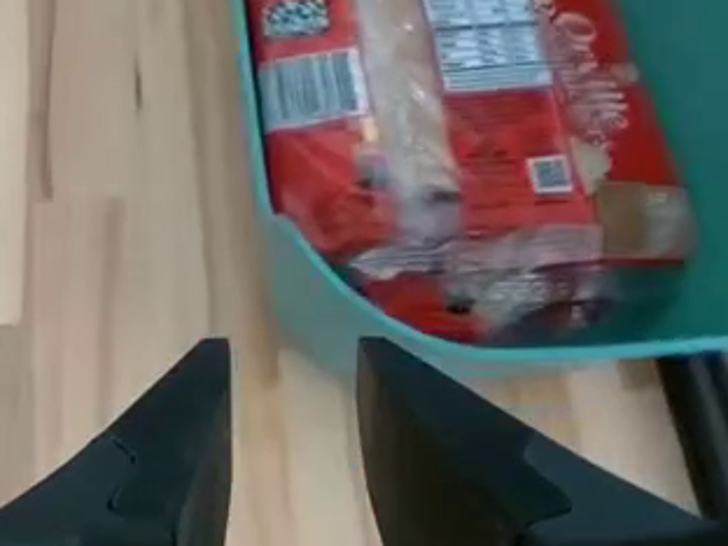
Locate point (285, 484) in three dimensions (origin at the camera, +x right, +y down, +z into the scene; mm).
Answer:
(-30, 77, 280)

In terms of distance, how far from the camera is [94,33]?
0.32 m

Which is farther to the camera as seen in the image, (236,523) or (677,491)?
(677,491)

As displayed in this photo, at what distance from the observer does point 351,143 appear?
250mm

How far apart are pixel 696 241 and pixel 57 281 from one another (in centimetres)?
23.9

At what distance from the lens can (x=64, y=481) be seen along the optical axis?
0.06m

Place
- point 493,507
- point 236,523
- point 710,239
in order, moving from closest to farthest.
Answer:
1. point 493,507
2. point 236,523
3. point 710,239

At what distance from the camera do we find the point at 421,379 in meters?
0.09

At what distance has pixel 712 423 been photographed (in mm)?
321

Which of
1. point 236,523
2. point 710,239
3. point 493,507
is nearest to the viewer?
point 493,507

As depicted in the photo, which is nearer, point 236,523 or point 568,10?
point 236,523

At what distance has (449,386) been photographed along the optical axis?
0.09 meters

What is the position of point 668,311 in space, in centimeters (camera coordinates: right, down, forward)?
(11.0, 1.4, 30.3)

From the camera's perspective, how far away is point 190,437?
0.238 ft

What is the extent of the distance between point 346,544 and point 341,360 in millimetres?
69

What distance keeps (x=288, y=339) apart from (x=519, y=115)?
0.388ft

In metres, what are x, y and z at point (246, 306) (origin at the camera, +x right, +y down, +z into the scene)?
(-0.047, 0.013, 0.297)

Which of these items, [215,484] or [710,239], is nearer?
[215,484]

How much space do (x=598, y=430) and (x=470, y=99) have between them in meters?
0.14

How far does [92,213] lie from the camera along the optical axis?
0.29m

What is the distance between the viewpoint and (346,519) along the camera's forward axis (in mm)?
282

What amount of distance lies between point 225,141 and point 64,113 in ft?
0.23

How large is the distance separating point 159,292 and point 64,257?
0.04 metres
